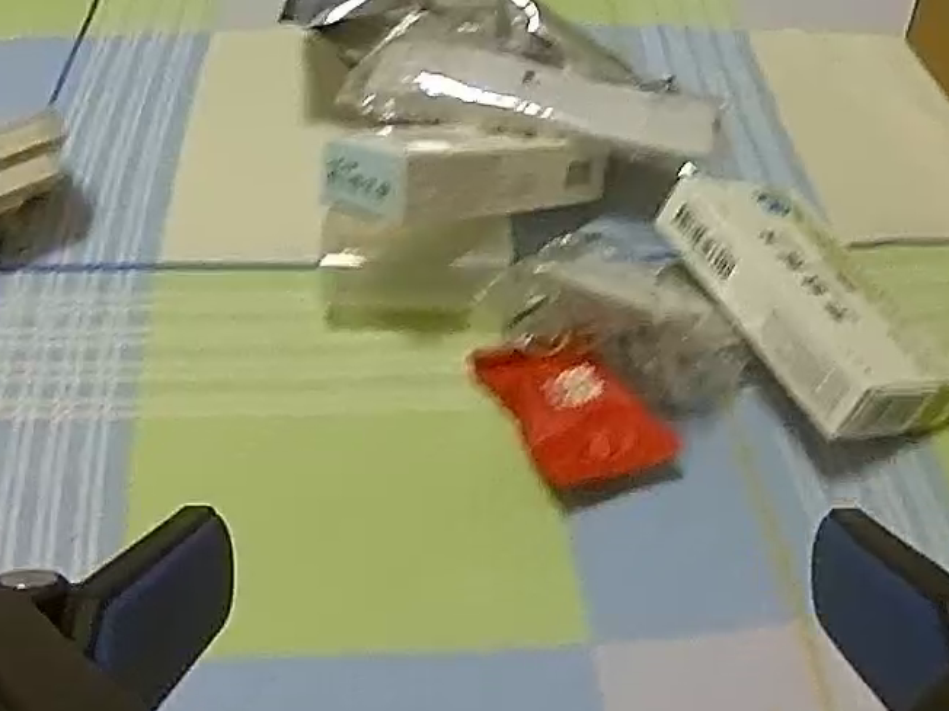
Which way, left or right, should the red sachet at (572, 412) be dragged across the image to reach the white carton at (805, 303)?
right
The red sachet at (572, 412) won't move. To reach it, does the silver foil pouch at (446, 15) go up or down in the image?
down
Moving the long white box at (463, 179) toward the white carton at (805, 303): is that a move to the left or to the right in this view?
right
For a robot that picked up the silver foil pouch at (446, 15), which way would it carry it to reach the white carton at (805, 303), left or right in the frame?
right
Which way in the image, up or down, should the robot move the red sachet at (572, 412) to put it at the white carton at (805, 303)?
up
On screen, relative to the red sachet at (572, 412), is the long white box at (463, 179) up or down?
up
